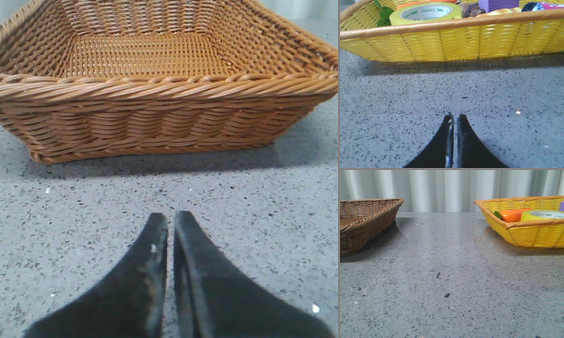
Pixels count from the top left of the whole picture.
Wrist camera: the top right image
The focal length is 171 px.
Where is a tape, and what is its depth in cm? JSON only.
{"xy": [425, 13], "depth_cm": 31.1}
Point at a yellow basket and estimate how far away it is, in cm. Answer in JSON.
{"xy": [445, 42], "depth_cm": 20.9}
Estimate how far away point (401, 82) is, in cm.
22.7
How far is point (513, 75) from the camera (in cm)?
21.9
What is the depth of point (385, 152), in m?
0.151
